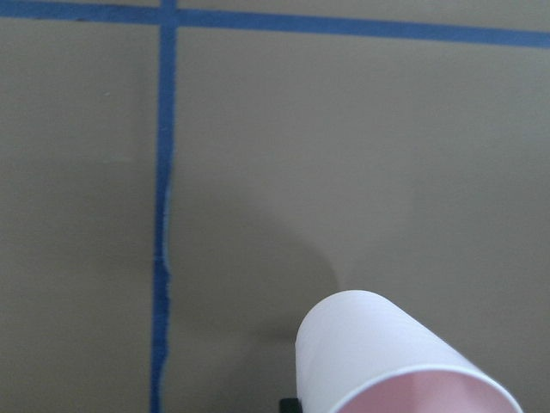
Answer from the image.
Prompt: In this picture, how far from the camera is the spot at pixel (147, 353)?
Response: Roughly 0.238 m.

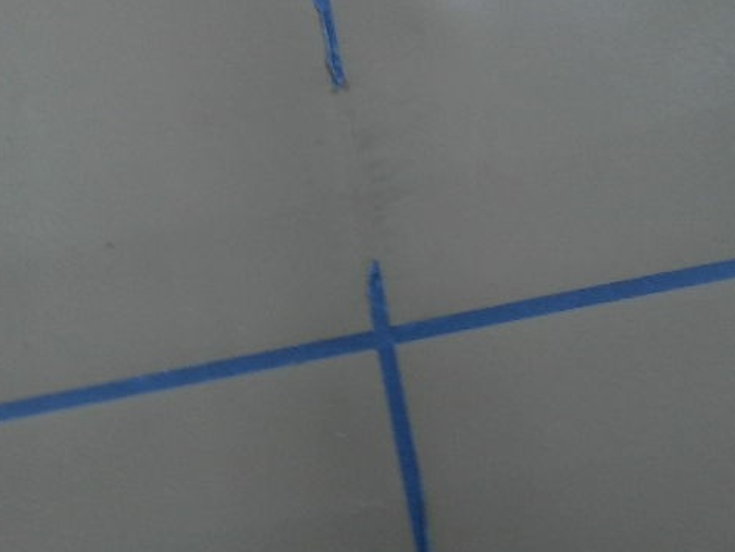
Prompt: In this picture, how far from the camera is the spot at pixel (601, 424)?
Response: Roughly 0.365 m.

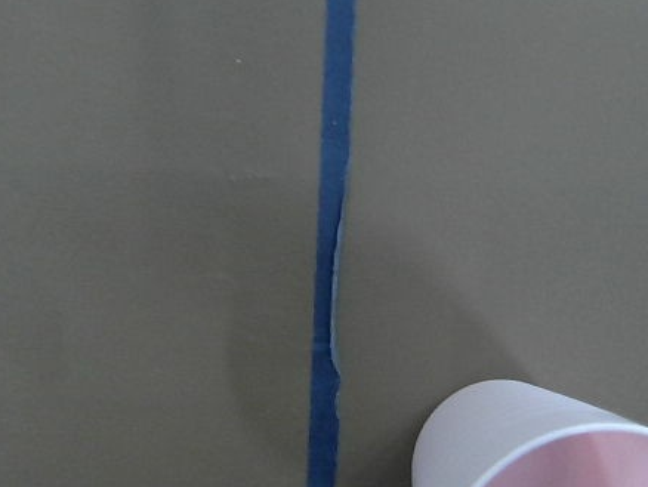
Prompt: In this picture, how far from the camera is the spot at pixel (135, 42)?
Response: Roughly 0.225 m.

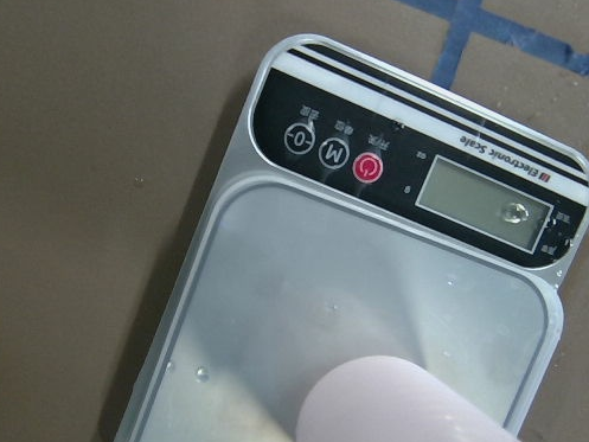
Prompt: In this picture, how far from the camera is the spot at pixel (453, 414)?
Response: Roughly 0.160 m.

